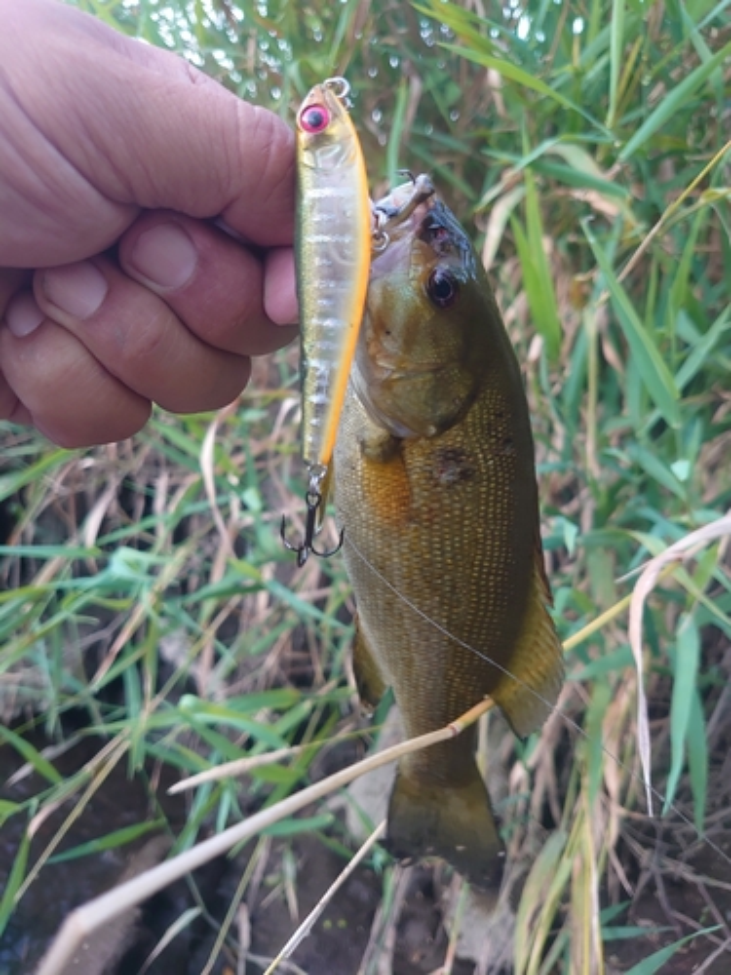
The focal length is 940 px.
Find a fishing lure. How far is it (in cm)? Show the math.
Pixel: (328, 277)
Endpoints: (316, 554), (336, 78)
Span in the image = sqrt((336 - 316)^2 + (554 - 78)^2) = 476 px
Actual span: about 10.2 cm
Distance from the camera = focal length * actual span / span in the image = 940 * 10.2 / 476 = 20.1 cm
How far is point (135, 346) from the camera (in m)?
0.296
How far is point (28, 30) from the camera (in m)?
0.239
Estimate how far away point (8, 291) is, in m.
0.297
